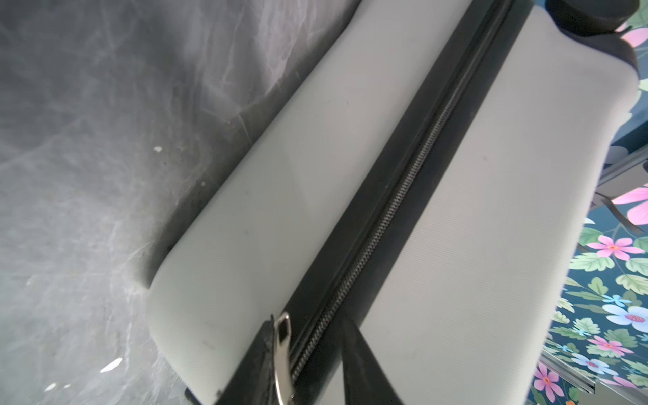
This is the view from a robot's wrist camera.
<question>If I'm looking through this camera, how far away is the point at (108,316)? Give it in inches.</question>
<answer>5.3 inches</answer>
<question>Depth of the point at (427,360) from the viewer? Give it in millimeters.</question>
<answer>97 millimeters</answer>
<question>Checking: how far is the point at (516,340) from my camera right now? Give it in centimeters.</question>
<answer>9.5 centimeters</answer>
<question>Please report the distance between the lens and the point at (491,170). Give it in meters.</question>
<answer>0.109 meters</answer>
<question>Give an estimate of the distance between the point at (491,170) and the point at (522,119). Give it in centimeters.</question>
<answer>3.2 centimeters</answer>
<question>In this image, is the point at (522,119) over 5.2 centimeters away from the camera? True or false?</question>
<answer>true</answer>
